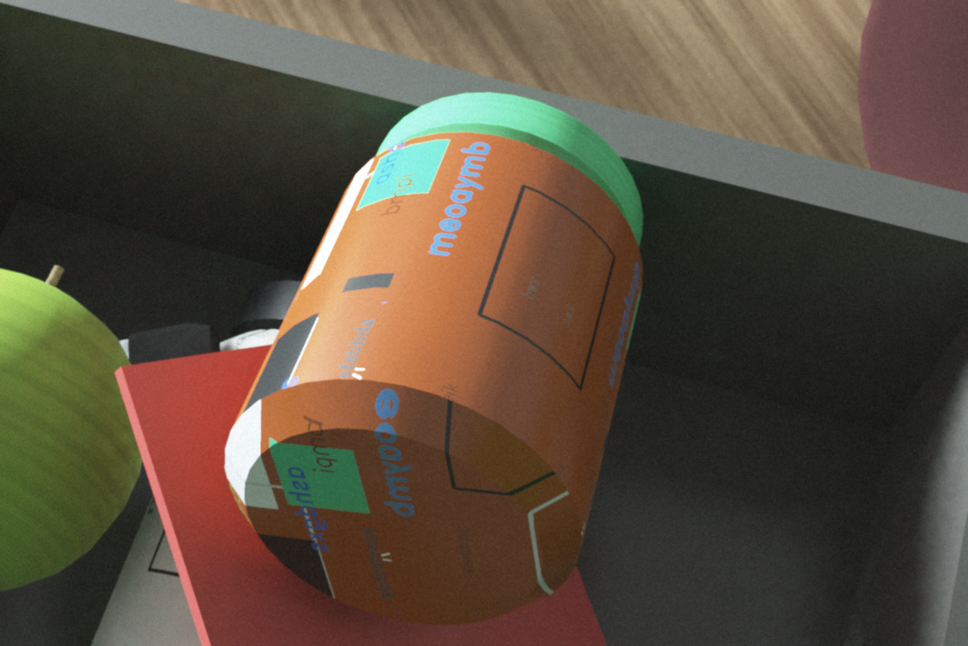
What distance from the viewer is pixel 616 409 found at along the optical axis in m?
0.421

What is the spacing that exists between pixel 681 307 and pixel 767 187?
71 mm

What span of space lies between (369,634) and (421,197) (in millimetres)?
93

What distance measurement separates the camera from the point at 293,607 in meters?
0.294

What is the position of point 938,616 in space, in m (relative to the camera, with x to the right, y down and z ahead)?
(0.091, 0.059, 0.287)

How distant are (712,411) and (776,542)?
4.2cm

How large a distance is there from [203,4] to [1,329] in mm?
215

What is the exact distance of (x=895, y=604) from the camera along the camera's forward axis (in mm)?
335

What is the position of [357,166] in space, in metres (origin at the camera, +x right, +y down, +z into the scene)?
(-0.032, -0.040, 0.363)

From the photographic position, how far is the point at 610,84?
1.537ft

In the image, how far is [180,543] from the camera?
0.285 m

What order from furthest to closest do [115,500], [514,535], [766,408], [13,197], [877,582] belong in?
[13,197], [766,408], [877,582], [115,500], [514,535]

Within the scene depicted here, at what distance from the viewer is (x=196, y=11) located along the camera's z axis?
33.9cm

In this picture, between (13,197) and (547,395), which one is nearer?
(547,395)

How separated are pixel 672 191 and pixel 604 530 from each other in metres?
0.119

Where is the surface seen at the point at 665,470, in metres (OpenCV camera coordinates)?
(0.052, 0.042, 0.413)

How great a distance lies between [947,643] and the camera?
0.905 ft

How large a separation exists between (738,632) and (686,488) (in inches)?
1.68

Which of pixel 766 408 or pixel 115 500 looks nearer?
pixel 115 500

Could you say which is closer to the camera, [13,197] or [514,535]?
[514,535]

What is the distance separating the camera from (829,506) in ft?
1.336

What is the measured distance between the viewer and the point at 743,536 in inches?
15.93

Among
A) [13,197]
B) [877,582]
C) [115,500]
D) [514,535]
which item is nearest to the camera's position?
[514,535]
